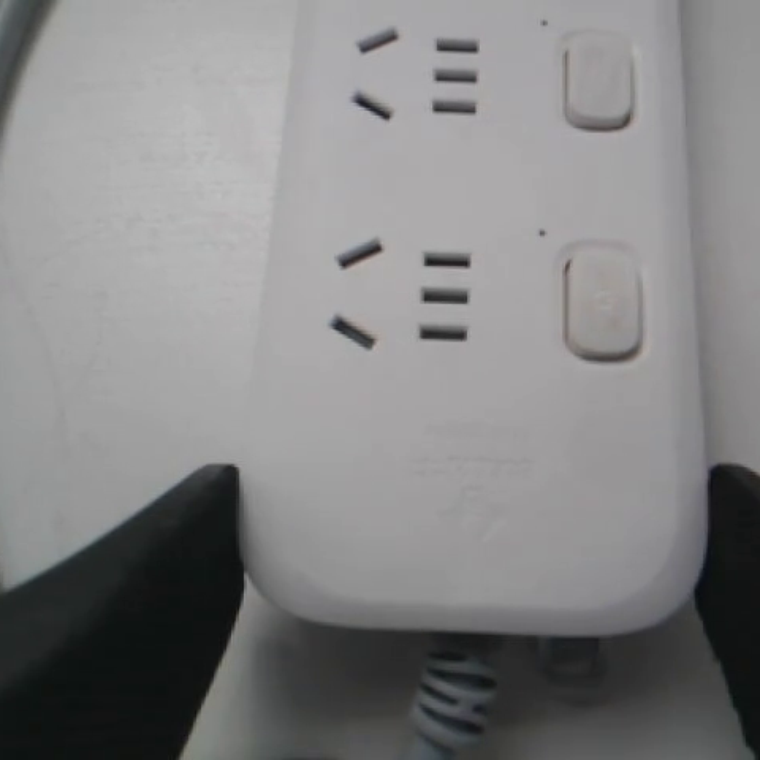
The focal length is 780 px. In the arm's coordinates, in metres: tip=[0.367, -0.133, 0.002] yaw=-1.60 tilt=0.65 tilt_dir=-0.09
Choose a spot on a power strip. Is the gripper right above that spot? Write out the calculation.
Power strip: at (472, 396)
Spot straight below the gripper: (479, 552)
Error right in the picture ~ -0.003 m
Error up in the picture ~ 0.022 m
Picture right, in the arm's axes = (cos(yaw), sin(yaw)) = (cos(-1.60), sin(-1.60)) = (-0.029, -1.000)
Picture up, in the arm's axes = (-sin(yaw), cos(yaw)) = (1.000, -0.029)
Move = error right * picture right + error up * picture up = -0.003 * (-0.029, -1.000) + 0.022 * (1.000, -0.029) = (0.022, 0.002) m
Goal = tip + move = (0.367, -0.133) + (0.022, 0.002) = (0.389, -0.131) m
Distance to move = sqrt(0.022**2 + 0.002**2) = 0.022 m
Lined up (within 0.02 m)? 0.022 >= 0.02, so no
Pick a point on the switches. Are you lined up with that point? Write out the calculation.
Switches: at (600, 301)
Spot straight below the gripper: (479, 552)
Error right in the picture ~ 0.018 m
Error up in the picture ~ 0.038 m
Picture right, in the arm's axes = (cos(yaw), sin(yaw)) = (cos(-1.60), sin(-1.60)) = (-0.029, -1.000)
Picture up, in the arm's axes = (-sin(yaw), cos(yaw)) = (1.000, -0.029)
Move = error right * picture right + error up * picture up = 0.018 * (-0.029, -1.000) + 0.038 * (1.000, -0.029) = (0.037, -0.019) m
Goal = tip + move = (0.367, -0.133) + (0.037, -0.019) = (0.404, -0.152) m
Distance to move = sqrt(0.037**2 + (-0.019)**2) = 0.042 m
Lined up (within 0.02 m)? 0.042 >= 0.02, so no
